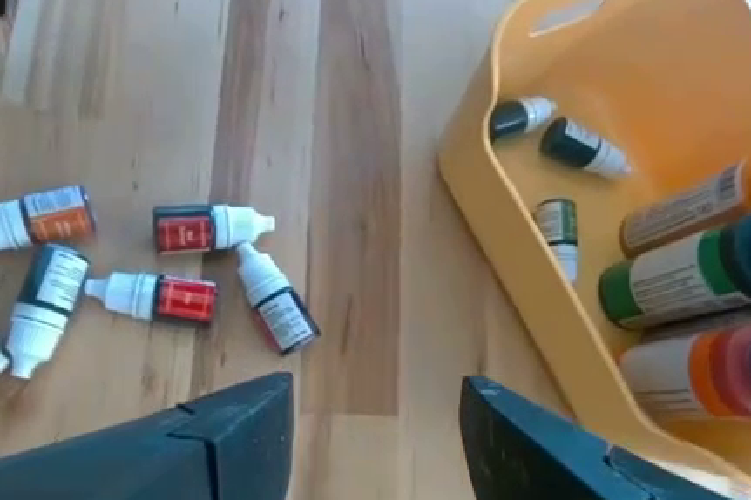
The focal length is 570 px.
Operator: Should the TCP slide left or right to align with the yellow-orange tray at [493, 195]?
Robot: Right.
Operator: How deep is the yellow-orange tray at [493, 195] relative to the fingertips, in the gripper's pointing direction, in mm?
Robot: 139 millimeters.
